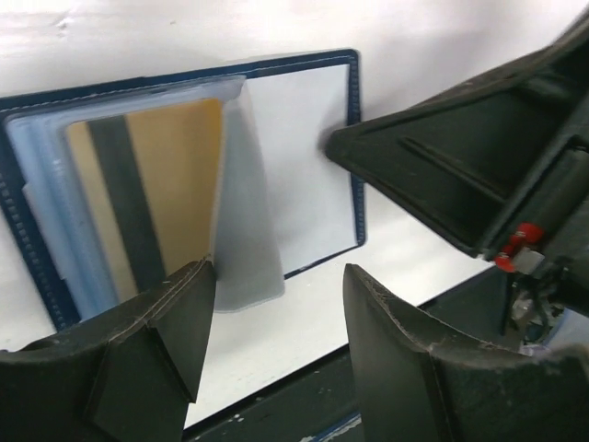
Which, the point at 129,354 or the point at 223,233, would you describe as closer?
the point at 129,354

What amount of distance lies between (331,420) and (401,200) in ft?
0.618

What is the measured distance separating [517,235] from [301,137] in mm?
100

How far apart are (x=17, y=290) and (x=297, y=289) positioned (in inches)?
5.10

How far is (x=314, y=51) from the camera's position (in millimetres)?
179

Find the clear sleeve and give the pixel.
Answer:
[248,239]

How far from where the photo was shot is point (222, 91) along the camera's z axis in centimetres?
15.4

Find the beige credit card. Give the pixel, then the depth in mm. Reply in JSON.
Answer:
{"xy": [152, 183], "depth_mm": 152}

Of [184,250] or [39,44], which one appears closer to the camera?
[39,44]

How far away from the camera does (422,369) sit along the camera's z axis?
5.7 cm

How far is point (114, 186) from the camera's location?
0.479ft

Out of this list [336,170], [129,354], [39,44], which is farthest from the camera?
[336,170]

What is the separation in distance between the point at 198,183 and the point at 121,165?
2.9 centimetres

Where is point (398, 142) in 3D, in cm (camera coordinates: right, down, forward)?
(4.3, -3.2, 16.5)

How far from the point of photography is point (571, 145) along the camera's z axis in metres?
0.130

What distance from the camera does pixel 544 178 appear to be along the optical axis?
13.6cm

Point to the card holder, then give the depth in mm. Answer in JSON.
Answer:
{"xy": [299, 167], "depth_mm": 192}

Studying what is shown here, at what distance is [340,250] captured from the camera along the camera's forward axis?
22.4 cm

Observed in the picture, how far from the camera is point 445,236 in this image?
15.7 centimetres

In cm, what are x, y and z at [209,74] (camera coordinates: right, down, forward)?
(-3.4, -5.8, 15.7)
